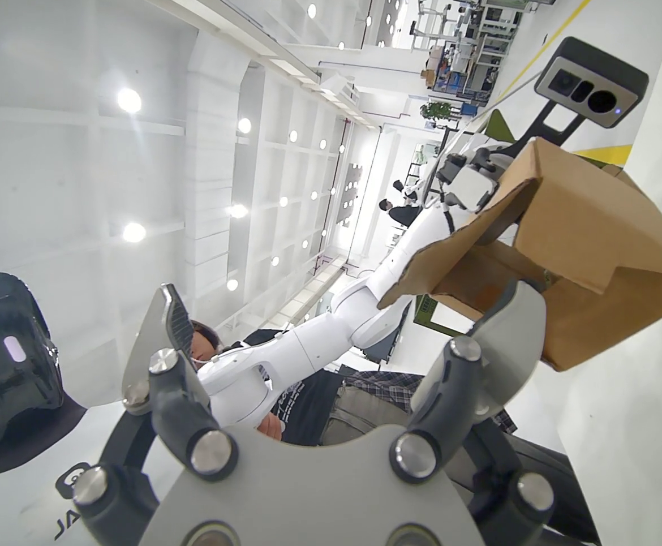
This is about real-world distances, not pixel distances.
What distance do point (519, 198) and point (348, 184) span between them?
7104mm

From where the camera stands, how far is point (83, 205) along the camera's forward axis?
309.7 centimetres

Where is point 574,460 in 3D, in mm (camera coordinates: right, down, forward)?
(321, 249, 331)

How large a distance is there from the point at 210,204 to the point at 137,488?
16.037 ft

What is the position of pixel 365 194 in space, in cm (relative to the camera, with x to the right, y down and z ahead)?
(81.4, -195.7, 656.8)

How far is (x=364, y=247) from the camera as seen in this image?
670.6cm

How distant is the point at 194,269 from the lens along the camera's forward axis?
444.9 centimetres

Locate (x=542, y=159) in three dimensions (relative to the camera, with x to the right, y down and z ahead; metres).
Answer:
(0.098, -0.053, 0.119)

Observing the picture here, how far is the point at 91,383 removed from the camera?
145.60 inches

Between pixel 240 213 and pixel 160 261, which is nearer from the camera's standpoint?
pixel 160 261

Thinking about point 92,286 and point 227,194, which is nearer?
point 92,286

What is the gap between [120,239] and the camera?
3.568m

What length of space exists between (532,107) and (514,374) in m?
3.134

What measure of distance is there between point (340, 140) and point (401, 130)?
1.567m

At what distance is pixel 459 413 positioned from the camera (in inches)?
2.58

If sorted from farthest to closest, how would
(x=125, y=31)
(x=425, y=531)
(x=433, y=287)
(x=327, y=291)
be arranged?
(x=327, y=291), (x=125, y=31), (x=433, y=287), (x=425, y=531)

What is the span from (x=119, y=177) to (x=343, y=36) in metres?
5.399

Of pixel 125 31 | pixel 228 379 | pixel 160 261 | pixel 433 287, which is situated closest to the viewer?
pixel 433 287

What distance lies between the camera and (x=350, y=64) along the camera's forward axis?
4.875 meters

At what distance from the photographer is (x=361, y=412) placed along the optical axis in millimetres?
670

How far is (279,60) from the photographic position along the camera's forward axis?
167.01 inches

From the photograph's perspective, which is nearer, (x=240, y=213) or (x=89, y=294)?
(x=89, y=294)

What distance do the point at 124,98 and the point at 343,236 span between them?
16.633 feet
